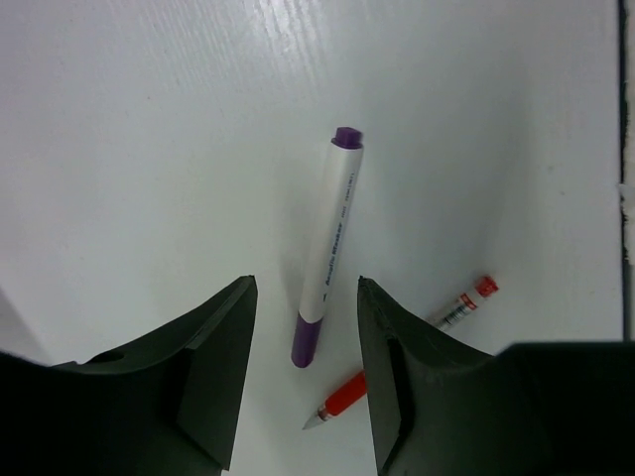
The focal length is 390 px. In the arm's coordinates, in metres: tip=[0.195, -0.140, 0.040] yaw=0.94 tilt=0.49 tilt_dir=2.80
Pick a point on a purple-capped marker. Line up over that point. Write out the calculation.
Purple-capped marker: at (338, 178)
Spot straight below the gripper: (317, 248)
Error right in the image ≈ 0.009 m
Error up in the image ≈ 0.033 m
Image right, in the arm's axes = (cos(yaw), sin(yaw)) = (cos(0.94), sin(0.94)) = (0.590, 0.808)
Image up, in the arm's axes = (-sin(yaw), cos(yaw)) = (-0.808, 0.590)
Move = error right * image right + error up * image up = 0.009 * (0.590, 0.808) + 0.033 * (-0.808, 0.590) = (-0.021, 0.027) m
New position = tip + move = (0.195, -0.140) + (-0.021, 0.027) = (0.174, -0.113) m
Length of the move = sqrt((-0.021)^2 + 0.027^2) = 0.034 m
Lined up to begin with (within 0.02 m)? 0.034 >= 0.02, so no
